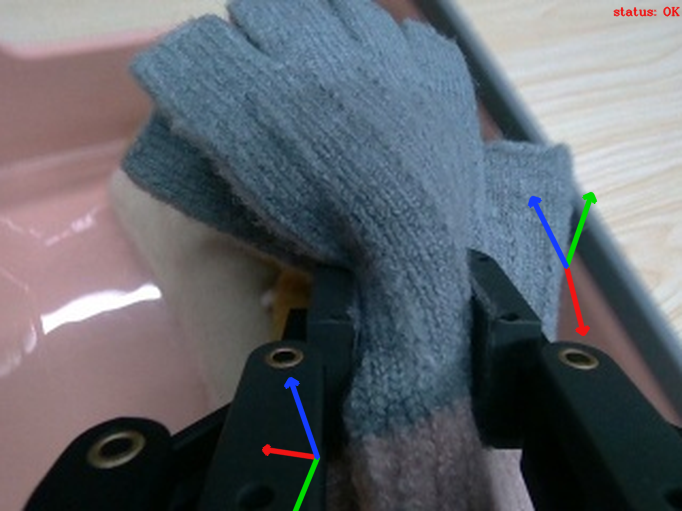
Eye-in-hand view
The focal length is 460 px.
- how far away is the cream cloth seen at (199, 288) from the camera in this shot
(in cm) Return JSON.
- {"result_cm": 18.7}
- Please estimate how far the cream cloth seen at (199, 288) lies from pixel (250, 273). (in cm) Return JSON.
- {"result_cm": 2.1}
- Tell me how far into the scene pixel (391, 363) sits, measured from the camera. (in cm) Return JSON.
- {"result_cm": 8.4}
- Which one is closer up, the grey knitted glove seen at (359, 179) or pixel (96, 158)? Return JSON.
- {"result": "grey knitted glove seen at (359, 179)"}
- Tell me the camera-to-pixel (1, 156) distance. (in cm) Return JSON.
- {"result_cm": 17.9}
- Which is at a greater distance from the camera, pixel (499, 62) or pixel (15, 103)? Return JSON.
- {"result": "pixel (499, 62)"}
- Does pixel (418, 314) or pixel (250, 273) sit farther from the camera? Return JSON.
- {"result": "pixel (250, 273)"}
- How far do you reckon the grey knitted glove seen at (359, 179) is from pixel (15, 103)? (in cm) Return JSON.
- {"result_cm": 14.0}
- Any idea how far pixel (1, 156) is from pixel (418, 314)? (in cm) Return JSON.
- {"result_cm": 17.7}
